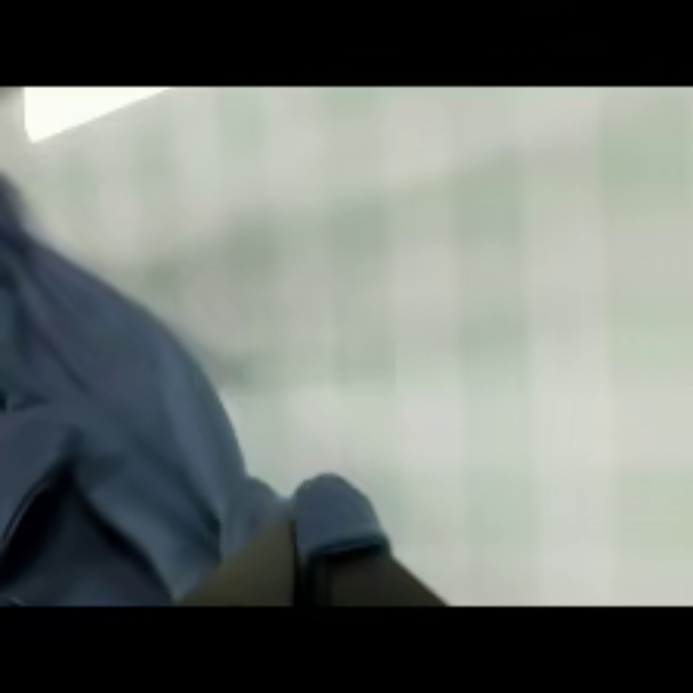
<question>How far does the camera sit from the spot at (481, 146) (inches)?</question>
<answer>Roughly 14.7 inches</answer>
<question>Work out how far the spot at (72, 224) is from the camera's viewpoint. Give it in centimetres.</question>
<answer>Roughly 53.4 centimetres</answer>
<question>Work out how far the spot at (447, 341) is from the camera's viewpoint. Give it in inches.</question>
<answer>Roughly 15.6 inches</answer>
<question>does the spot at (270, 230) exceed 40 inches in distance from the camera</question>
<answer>No</answer>
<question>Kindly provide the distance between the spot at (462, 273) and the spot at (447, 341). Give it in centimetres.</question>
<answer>Roughly 3.8 centimetres</answer>
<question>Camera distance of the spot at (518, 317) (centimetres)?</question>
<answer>Roughly 37.5 centimetres</answer>
